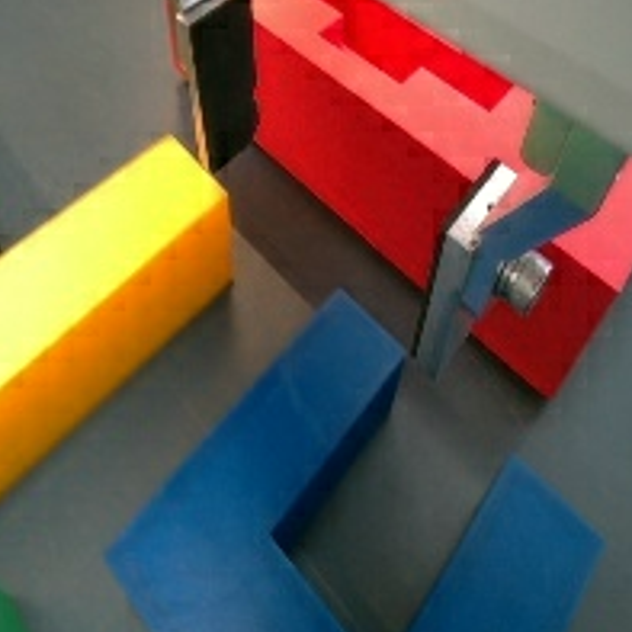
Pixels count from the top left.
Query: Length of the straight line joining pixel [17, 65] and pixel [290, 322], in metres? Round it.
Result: It's about 0.21 metres.
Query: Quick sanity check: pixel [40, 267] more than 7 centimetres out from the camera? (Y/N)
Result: Y
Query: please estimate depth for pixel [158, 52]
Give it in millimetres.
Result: Estimated at 295 millimetres.
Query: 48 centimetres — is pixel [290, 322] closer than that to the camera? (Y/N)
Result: Y
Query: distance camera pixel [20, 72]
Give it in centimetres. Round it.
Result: It's 28 centimetres away.
